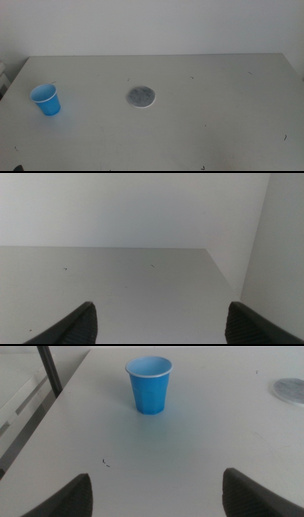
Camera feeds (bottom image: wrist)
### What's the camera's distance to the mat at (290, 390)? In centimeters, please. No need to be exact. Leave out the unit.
40

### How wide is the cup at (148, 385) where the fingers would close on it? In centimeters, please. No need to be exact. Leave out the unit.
6

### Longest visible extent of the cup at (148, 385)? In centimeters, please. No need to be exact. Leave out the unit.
10

